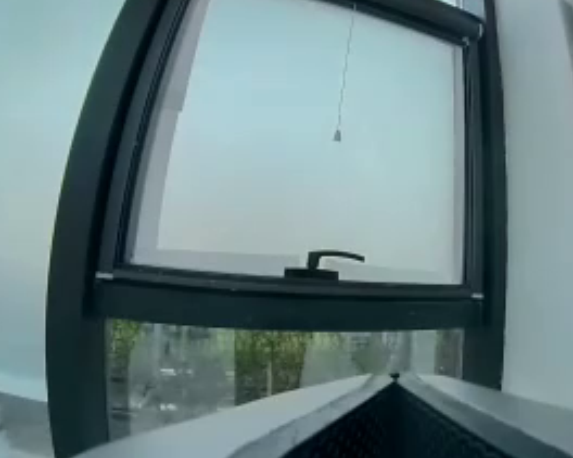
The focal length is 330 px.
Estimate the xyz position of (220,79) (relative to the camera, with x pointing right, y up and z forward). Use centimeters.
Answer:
(-17.2, 35.6, 77.8)

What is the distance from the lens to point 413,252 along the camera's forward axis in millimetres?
777

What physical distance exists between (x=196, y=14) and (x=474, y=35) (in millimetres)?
780

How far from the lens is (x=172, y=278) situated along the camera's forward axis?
2.147 feet

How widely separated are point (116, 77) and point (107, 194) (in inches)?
9.18

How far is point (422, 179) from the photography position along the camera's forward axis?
0.80 m

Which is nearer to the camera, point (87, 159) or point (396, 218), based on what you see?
point (87, 159)

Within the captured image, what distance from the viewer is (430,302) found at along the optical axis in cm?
69.6

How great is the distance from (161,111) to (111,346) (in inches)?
20.33

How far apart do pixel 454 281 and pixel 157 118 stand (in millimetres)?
818

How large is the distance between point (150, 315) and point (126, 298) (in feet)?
0.19

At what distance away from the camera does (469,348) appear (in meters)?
0.74

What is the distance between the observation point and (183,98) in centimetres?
76.3

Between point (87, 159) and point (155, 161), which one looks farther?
point (155, 161)

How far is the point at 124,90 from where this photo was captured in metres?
0.64

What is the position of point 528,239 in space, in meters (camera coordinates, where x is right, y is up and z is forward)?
(0.543, -0.028, 0.609)

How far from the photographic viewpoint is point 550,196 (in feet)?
1.80

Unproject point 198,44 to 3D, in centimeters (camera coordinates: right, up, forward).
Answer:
(-23.9, 45.2, 78.3)

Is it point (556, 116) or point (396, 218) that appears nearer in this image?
point (556, 116)

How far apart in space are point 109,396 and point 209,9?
3.093ft

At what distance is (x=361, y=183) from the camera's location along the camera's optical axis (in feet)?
2.57
